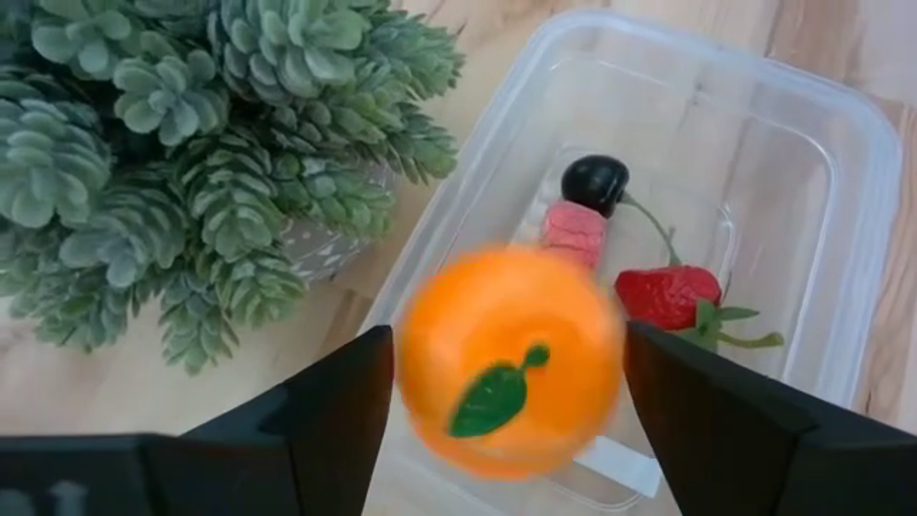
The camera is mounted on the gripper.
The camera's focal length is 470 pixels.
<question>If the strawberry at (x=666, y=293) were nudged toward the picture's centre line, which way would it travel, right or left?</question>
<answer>Left</answer>
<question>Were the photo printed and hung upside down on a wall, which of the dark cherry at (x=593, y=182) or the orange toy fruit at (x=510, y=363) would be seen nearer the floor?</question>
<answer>The dark cherry</answer>
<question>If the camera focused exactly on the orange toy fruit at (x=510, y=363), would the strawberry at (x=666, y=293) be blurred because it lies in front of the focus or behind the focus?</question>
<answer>Behind the focus</answer>
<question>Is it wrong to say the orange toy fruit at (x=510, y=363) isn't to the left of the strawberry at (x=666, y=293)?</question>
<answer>Yes</answer>
